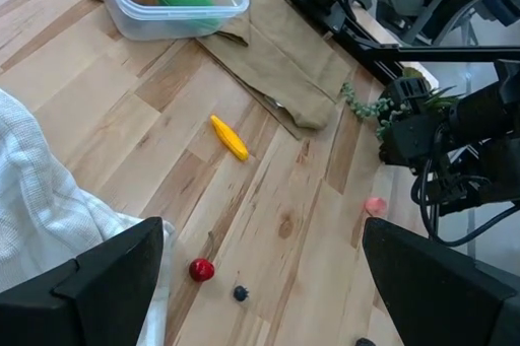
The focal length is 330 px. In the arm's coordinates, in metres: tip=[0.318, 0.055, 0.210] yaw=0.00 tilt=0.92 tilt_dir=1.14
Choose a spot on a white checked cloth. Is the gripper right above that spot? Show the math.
White checked cloth: at (7, 218)
Going straight down, the gripper lands at: (128, 300)
Offset right in the picture ≈ -0.100 m
Offset up in the picture ≈ 0.045 m
Picture right, in the arm's axes = (cos(yaw), sin(yaw)) = (cos(0.00), sin(0.00)) = (1.000, 0.000)
Picture up, in the arm's axes = (-sin(yaw), cos(yaw)) = (0.000, 1.000)
Move = offset right × picture right + offset up × picture up = -0.100 × (1.000, 0.000) + 0.045 × (0.000, 1.000) = (-0.100, 0.045) m
New position = tip + move = (0.318, 0.055) + (-0.100, 0.045) = (0.218, 0.100) m
Distance to move = √((-0.100)² + 0.045²) = 0.110 m
Lined up (within 0.02 m)? 0.110 ≥ 0.02, so no
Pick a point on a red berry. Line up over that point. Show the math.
Red berry: at (201, 267)
Going straight down, the gripper lands at: (128, 300)
Offset right in the picture ≈ 0.058 m
Offset up in the picture ≈ 0.031 m
Picture right, in the arm's axes = (cos(yaw), sin(yaw)) = (cos(0.00), sin(0.00)) = (1.000, 0.000)
Picture up, in the arm's axes = (-sin(yaw), cos(yaw)) = (0.000, 1.000)
Move = offset right × picture right + offset up × picture up = 0.058 × (1.000, 0.000) + 0.031 × (0.000, 1.000) = (0.058, 0.031) m
New position = tip + move = (0.318, 0.055) + (0.058, 0.031) = (0.376, 0.086) m
Distance to move = √(0.058² + 0.031²) = 0.066 m
Lined up already (within 0.02 m)? 0.066 ≥ 0.02, so no
